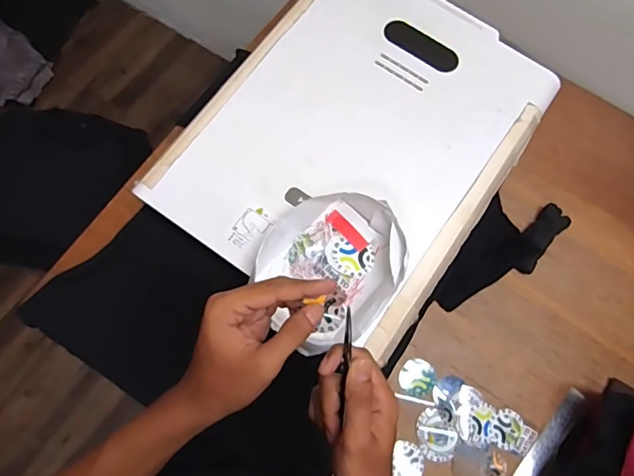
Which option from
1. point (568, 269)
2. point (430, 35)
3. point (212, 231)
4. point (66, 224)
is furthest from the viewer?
point (66, 224)

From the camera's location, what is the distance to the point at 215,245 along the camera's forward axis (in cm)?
60.2

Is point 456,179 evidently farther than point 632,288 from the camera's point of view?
No

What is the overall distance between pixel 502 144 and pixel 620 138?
36.6 cm

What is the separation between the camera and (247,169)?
0.630 metres

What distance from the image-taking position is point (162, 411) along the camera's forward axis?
0.357 metres

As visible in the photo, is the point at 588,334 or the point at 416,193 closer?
the point at 416,193

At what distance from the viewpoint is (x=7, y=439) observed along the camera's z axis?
1387 mm

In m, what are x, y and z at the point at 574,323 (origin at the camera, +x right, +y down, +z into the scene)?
(0.417, 0.139, 0.735)

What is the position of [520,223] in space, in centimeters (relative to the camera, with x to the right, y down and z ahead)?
(35.0, -2.6, 78.0)

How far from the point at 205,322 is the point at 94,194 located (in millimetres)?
892

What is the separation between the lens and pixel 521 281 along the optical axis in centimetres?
75.0

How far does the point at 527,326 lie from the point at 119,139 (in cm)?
96.7

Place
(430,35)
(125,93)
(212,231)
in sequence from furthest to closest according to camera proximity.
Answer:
(125,93) > (430,35) > (212,231)

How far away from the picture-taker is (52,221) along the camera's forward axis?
107.4 cm

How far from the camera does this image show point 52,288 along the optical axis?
71.6 centimetres

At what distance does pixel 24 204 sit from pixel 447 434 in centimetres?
98.2

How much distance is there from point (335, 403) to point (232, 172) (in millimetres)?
355

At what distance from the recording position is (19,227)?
1040mm

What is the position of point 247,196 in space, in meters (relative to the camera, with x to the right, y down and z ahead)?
(-0.092, -0.056, 0.618)

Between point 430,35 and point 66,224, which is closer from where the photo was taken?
point 430,35

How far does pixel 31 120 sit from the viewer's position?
106.7 centimetres

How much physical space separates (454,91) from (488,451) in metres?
0.532
